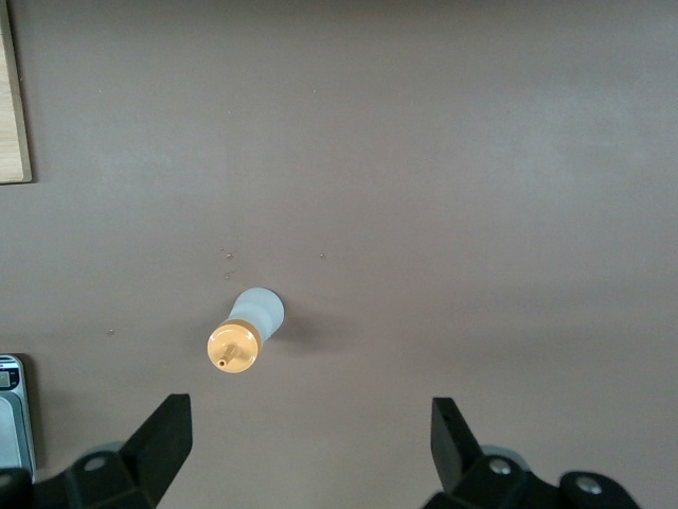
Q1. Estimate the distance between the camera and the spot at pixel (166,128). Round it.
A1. 55 cm

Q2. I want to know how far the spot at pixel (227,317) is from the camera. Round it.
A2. 58 cm

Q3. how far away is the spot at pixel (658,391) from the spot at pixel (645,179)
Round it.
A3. 31 cm

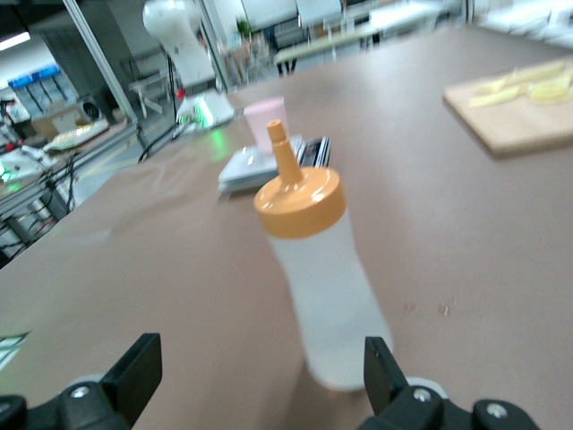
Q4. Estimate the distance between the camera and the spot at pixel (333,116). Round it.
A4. 86 cm

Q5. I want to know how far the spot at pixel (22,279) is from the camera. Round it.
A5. 60 cm

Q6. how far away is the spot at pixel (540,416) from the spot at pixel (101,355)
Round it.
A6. 39 cm

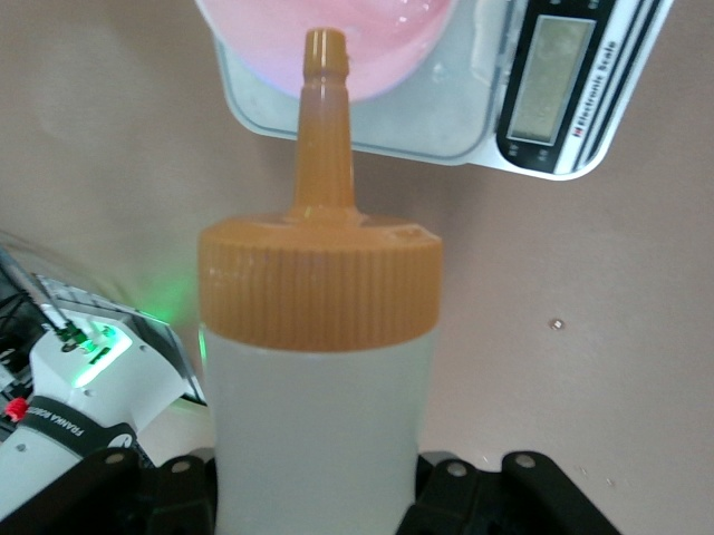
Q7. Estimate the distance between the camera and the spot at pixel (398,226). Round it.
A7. 28 cm

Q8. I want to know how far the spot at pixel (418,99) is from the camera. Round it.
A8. 20 cm

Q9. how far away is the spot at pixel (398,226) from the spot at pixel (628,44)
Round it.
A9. 15 cm

